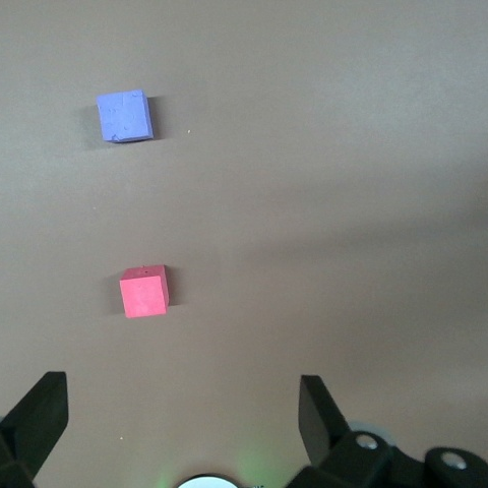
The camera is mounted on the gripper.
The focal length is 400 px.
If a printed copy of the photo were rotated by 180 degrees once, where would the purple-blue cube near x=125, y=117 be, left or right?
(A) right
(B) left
(A) right
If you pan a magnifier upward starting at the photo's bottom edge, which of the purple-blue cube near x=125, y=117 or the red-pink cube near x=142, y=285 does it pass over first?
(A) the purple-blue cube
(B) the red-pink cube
(B) the red-pink cube
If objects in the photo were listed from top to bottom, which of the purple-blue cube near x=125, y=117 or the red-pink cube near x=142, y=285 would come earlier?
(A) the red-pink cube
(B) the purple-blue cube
(B) the purple-blue cube
